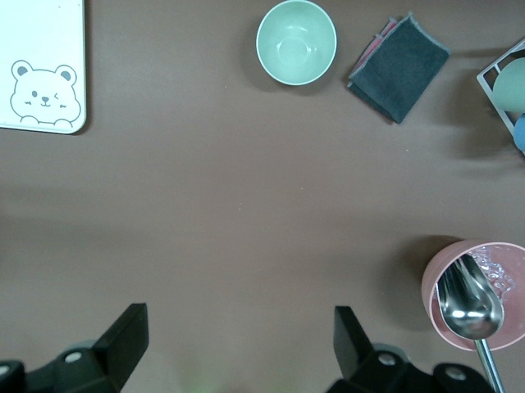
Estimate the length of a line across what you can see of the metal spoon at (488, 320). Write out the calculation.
Real span ~ 7.6 cm
Edges: (464, 337), (503, 311)
Apparent span = sqrt((503 - 464)**2 + (337 - 311)**2) = 47 px
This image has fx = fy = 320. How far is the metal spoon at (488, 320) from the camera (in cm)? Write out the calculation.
Depth = focal length * real span / apparent span = 320 * 7.6 / 47 = 51.7 cm
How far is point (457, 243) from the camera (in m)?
0.54
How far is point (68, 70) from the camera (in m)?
0.52
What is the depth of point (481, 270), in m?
0.53
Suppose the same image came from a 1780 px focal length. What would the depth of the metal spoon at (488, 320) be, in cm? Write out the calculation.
Depth = focal length * real span / apparent span = 1780 * 7.6 / 47 = 287.8 cm
